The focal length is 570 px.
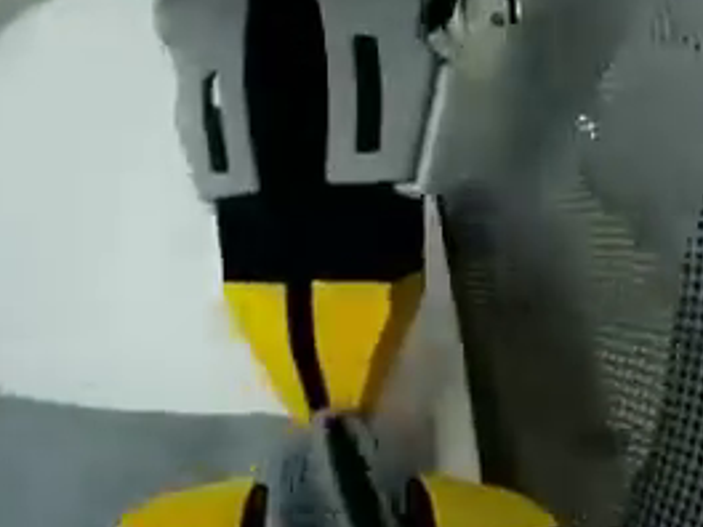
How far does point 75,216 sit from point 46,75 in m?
0.20

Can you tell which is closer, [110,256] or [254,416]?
[254,416]

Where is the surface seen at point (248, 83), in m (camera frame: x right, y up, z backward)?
(-0.026, 0.045, -0.134)

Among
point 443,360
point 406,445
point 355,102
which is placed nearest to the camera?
point 355,102

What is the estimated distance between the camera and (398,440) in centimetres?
17.1

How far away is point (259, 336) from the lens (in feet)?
0.47

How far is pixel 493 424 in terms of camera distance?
0.586 ft

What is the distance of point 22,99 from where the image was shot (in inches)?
13.90

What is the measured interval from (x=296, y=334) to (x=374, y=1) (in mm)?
81

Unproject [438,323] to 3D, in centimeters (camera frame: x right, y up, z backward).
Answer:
(3.1, -2.2, -20.1)

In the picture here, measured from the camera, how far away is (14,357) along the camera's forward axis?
0.649 ft

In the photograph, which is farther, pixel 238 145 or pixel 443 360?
pixel 443 360

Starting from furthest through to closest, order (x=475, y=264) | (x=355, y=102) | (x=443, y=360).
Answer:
(x=475, y=264) → (x=443, y=360) → (x=355, y=102)

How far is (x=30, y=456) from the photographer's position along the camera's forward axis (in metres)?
0.17

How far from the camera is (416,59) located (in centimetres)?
11.2

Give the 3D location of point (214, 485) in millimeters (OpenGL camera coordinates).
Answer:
(-28, -46, -109)

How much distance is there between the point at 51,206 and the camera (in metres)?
0.26

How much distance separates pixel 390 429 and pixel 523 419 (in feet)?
0.15

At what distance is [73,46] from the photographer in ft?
1.35

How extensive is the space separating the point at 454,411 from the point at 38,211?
0.23 meters

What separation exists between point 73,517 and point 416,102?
0.527 feet

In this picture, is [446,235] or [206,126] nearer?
[206,126]

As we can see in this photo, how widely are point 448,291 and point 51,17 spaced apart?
50.9cm
